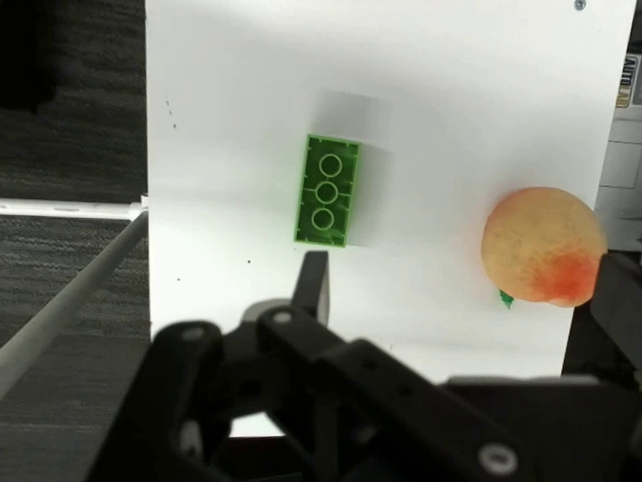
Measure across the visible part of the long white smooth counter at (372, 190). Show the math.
Actual size ≈ 29.6 cm
Endpoints: (148, 190), (596, 190)
Size in pixels = 596 − 148 = 448 px
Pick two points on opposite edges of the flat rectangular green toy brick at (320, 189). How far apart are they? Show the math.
Actual size ≈ 3.2 cm
Endpoints: (301, 187), (352, 194)
Size in pixels = √((352 − 301)² + (194 − 187)²) = 51 px
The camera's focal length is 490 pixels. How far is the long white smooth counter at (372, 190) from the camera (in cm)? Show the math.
Depth = focal length × actual size ÷ size in pixels = 490 × 29.6 ÷ 448 = 32.4 cm
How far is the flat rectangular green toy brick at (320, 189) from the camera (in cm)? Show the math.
Depth = focal length × actual size ÷ size in pixels = 490 × 3.2 ÷ 51 = 30.7 cm
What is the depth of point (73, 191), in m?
1.036
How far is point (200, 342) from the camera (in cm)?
10.3
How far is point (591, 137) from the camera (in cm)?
33.3
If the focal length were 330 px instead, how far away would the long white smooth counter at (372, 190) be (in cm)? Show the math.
Depth = focal length × actual size ÷ size in pixels = 330 × 29.6 ÷ 448 = 21.8 cm
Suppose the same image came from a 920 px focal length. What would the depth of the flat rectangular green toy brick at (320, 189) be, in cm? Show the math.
Depth = focal length × actual size ÷ size in pixels = 920 × 3.2 ÷ 51 = 57.7 cm
